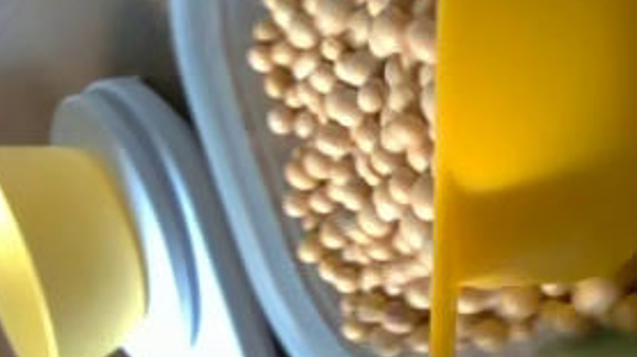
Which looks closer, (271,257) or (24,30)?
(271,257)

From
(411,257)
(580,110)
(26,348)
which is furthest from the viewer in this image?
(26,348)

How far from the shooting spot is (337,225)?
16.4 cm

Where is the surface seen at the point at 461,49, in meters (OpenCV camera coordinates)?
(0.018, -0.016, 0.089)

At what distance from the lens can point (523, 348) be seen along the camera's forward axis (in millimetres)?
119

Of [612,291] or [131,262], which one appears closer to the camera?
[612,291]

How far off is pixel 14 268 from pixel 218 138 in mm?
277

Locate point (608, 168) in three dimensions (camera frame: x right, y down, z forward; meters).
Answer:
(0.037, -0.001, 0.090)

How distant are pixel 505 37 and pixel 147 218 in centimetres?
26.4

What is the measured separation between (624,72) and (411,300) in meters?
0.07

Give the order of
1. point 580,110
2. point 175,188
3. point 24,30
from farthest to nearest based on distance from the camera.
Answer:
point 24,30
point 175,188
point 580,110

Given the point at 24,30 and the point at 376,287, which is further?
the point at 24,30

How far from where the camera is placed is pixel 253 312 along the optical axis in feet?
1.10

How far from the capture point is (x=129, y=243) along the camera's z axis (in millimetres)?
342

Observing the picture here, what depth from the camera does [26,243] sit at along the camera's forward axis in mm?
312

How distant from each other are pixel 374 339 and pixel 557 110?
76 mm

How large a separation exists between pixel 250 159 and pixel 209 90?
18 millimetres

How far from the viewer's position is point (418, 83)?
141 mm

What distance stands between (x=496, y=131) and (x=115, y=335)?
0.29 metres

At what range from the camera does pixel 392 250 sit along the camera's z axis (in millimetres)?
155

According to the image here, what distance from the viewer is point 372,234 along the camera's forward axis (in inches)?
6.21

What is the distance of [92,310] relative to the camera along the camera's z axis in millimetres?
330

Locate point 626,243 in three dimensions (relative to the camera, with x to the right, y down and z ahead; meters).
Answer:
(0.041, 0.009, 0.095)
